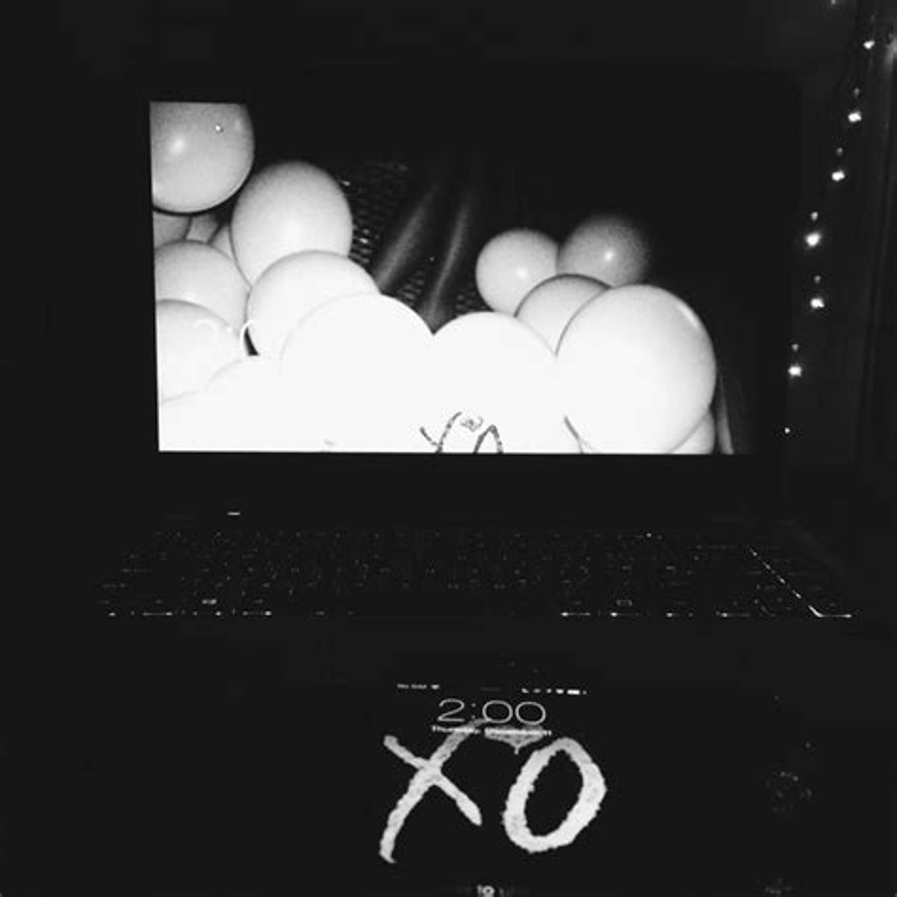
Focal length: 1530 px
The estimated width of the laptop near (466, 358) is 36.1 cm.
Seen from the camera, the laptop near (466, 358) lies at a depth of 84.4 cm.
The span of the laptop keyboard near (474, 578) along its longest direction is 35.4 cm.
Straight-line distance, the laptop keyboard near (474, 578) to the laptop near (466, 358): 15.6 cm.
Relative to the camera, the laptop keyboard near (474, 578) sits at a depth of 73.6 cm.
